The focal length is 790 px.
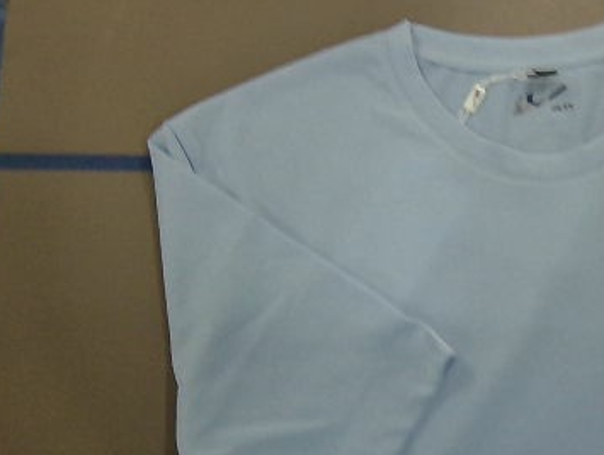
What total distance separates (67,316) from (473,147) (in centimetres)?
23.7

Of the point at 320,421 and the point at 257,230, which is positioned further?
the point at 257,230

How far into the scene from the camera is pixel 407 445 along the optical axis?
38.7cm

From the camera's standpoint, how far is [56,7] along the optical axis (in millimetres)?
491

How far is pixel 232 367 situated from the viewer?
0.40m

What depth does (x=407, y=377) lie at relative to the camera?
39.4 centimetres

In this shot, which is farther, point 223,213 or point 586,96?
point 586,96

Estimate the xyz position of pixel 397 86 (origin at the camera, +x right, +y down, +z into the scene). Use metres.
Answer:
(0.055, -0.081, 0.453)

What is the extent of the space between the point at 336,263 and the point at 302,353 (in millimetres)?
51

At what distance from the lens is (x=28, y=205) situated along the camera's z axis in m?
0.45

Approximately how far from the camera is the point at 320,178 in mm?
435

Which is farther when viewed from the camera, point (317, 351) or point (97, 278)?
point (97, 278)

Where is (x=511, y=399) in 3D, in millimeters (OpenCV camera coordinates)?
(108, 89, 398)

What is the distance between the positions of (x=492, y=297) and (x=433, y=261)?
3.7 centimetres

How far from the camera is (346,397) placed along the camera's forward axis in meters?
0.39

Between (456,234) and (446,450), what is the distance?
115mm

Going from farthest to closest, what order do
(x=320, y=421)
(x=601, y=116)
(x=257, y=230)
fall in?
(x=601, y=116) → (x=257, y=230) → (x=320, y=421)

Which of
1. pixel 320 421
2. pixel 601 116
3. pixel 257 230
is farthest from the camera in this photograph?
pixel 601 116

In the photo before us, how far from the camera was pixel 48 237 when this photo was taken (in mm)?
442

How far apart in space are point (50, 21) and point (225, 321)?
21.6 cm

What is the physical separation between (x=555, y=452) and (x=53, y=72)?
34.8cm

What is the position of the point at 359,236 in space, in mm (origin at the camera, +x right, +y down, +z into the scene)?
(31, 5, 426)

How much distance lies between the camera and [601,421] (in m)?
0.40
